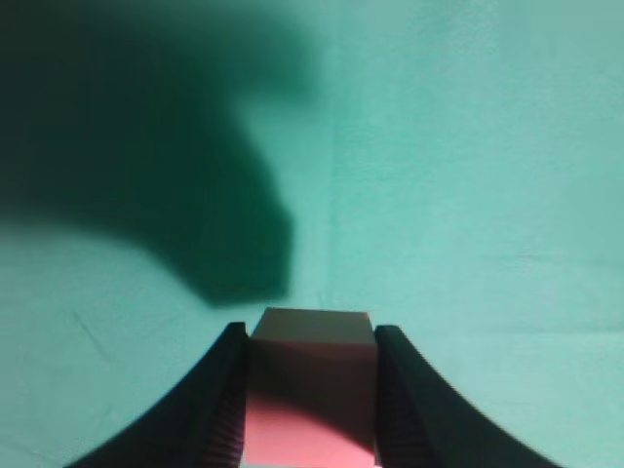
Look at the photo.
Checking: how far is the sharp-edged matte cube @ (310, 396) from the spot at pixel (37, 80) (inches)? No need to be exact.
5 in

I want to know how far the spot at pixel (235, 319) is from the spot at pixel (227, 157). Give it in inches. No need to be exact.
2 in

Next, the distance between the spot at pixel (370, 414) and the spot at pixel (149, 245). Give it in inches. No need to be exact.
4 in

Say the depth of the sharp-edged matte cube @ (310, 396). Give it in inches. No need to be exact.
4 in

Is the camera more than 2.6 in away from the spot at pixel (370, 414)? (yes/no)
Yes

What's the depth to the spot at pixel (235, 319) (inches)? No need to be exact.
7 in

